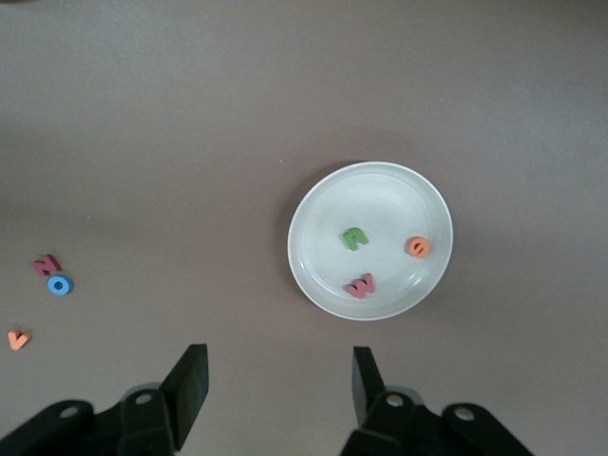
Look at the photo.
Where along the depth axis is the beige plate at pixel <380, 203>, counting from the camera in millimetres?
442 millimeters
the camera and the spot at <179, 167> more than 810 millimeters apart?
No
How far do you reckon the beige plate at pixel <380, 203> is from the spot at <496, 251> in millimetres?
169 millimeters
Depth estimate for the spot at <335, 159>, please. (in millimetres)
431 millimeters
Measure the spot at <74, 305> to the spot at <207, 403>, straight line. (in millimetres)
222 millimeters
